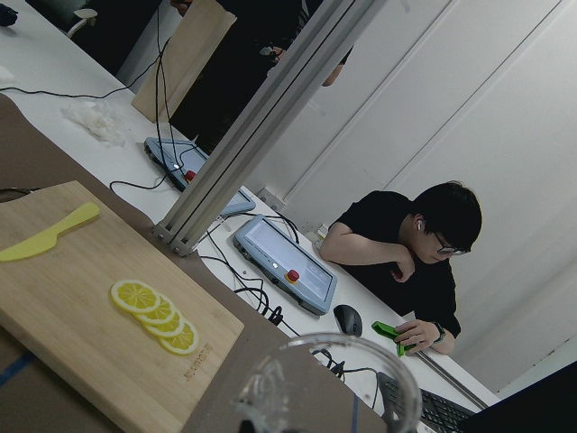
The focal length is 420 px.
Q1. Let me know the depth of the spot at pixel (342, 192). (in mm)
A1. 2569 mm

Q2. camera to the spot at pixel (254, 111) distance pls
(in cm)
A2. 57.0 cm

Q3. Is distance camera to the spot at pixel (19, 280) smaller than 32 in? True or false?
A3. true

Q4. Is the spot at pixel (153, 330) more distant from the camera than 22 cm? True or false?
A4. true

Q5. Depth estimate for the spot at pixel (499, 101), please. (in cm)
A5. 227.0 cm

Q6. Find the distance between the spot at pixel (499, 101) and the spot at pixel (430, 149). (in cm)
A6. 43.3 cm

